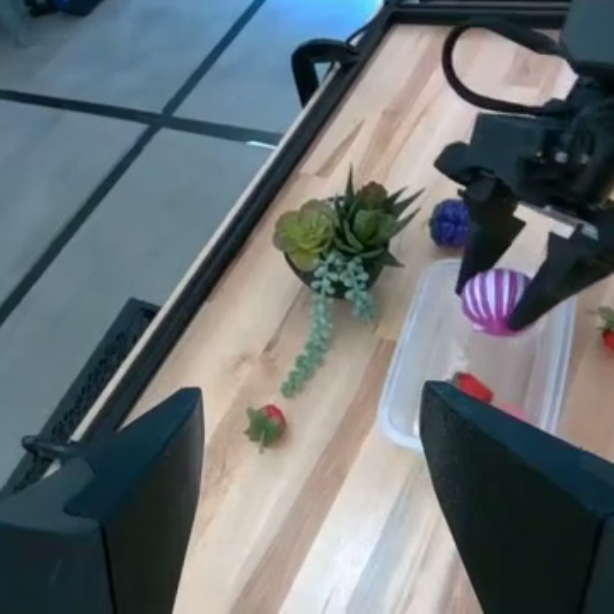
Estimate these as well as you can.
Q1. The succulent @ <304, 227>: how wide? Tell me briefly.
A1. About 0.060 m across.

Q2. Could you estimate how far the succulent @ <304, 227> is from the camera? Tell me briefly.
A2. Roughly 0.515 m.

